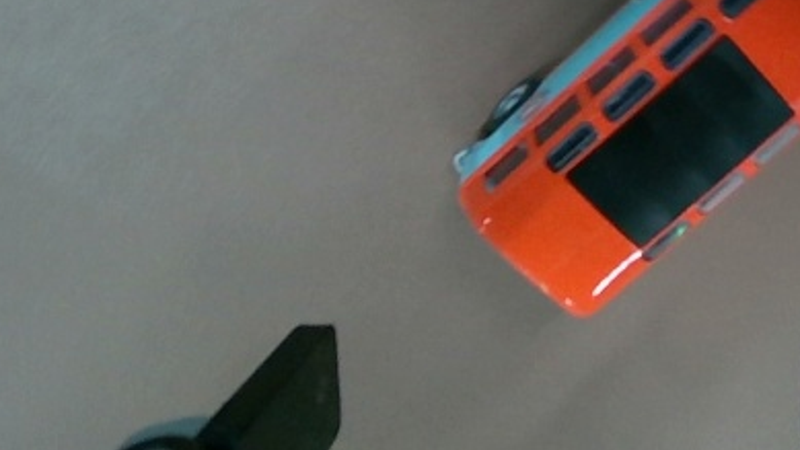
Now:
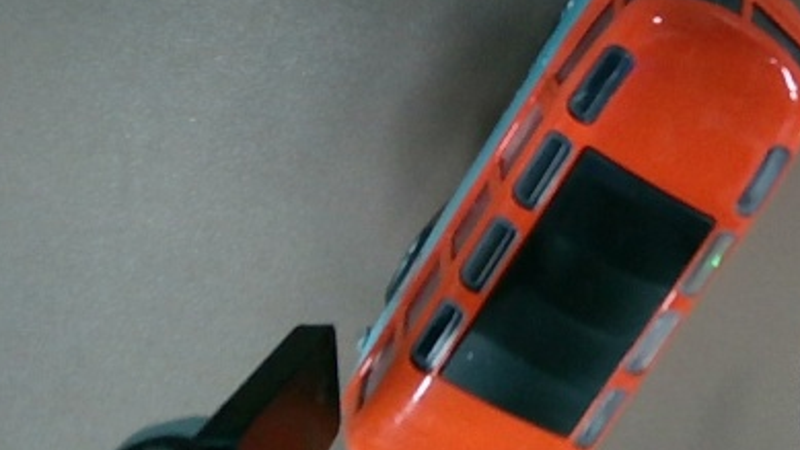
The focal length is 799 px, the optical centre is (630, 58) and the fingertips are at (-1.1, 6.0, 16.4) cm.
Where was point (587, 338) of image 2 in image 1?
[683, 175]
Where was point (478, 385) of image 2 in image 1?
[592, 191]
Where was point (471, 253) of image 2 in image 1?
[614, 92]
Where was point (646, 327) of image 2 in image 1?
[720, 180]
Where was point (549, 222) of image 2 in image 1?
[682, 83]
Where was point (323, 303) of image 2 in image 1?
[424, 119]
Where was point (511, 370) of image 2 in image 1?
[620, 186]
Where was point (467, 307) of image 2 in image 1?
[602, 130]
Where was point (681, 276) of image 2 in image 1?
[756, 149]
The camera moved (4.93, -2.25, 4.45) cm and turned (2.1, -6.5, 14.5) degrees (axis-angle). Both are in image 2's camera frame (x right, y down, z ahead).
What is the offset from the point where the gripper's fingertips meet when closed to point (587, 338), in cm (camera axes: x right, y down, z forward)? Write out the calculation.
Same point in image 1: (683, 175)
Lens distortion: small
Corrected for the turn = (683, 175) rotated by (-2.1, 6.5, -14.5) degrees = (807, 178)
Parallax in x = 807 - 587 = 220 px
Pixels from centre = 807 - 630 = 177 px
Depth = (focal length * move right - pixels from centre * move ahead) / parallax = (799 * 4.93 - 177 * 4.45) / 220 = (3939.07 - 787.65) / 220 = 3151.42 / 220 = 14.3 cm
Right of the camera = (x - centre x) * depth / focal length = (587 - 630) * 14.3 / 799 = -0.8 cm
Down from the camera = (y - centre y) * depth / focal length = (338 - 58) * 14.3 / 799 = 5.0 cm
From the fingertips = (right, down, depth) - fingertips = (-0.8, 5.0, 14.3) - (-1.1, 6.0, 16.4) = (0.3, -1.0, -2.1) cm
Is that point where the fingertips would close? maybe
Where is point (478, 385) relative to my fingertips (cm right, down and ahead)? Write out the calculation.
Same point in image 1: (592, 191)
Lens distortion: small
Corrected for the turn = (592, 191) rotated by (-2.1, 6.5, -14.5) degrees = (720, 215)
Parallax in x = 720 - 478 = 242 px
Pixels from centre = 720 - 630 = 90 px
Depth = (focal length * move right - pixels from centre * move ahead) / parallax = (799 * 4.93 - 90 * 4.45) / 242 = (3939.07 - 400.5) / 242 = 3538.57 / 242 = 14.6 cm
Right of the camera = (x - centre x) * depth / focal length = (478 - 630) * 14.6 / 799 = -2.8 cm
Down from the camera = (y - centre y) * depth / focal length = (385 - 58) * 14.6 / 799 = 6.0 cm
From the fingertips = (right, down, depth) - fingertips = (-2.8, 6.0, 14.6) - (-1.1, 6.0, 16.4) = (-1.7, 0.0, -1.8) cm
Is that point where the fingertips would close? yes
